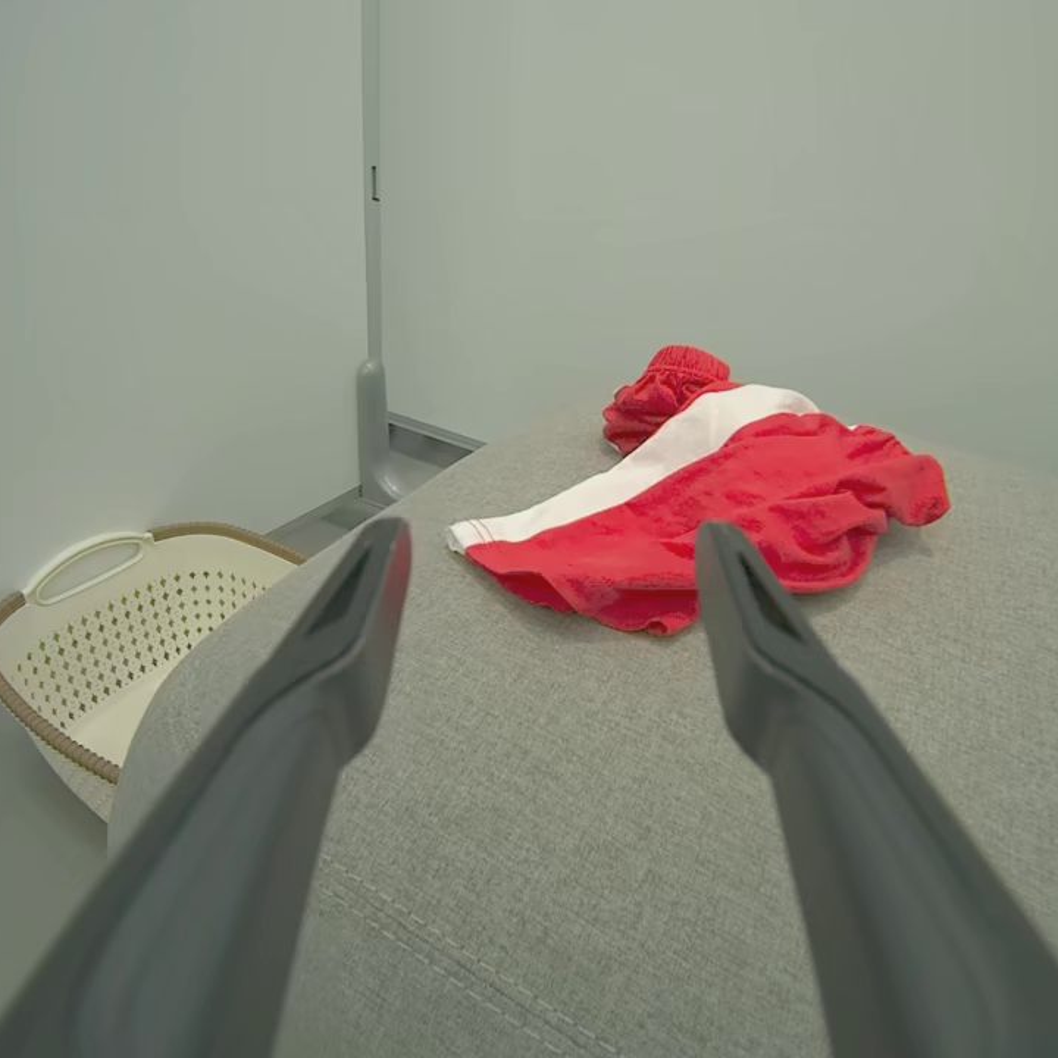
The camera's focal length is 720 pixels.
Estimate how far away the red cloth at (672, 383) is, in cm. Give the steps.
Physical span ~ 7.3 cm
Edge pixels: (604, 427), (714, 357)
Span in the image = sqrt((714 - 604)**2 + (427 - 357)**2) = 130 px
Depth = focal length * physical span / span in the image = 720 * 7.3 / 130 = 40.4 cm
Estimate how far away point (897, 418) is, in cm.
80.6
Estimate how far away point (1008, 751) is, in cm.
25.3
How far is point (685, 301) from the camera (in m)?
0.867
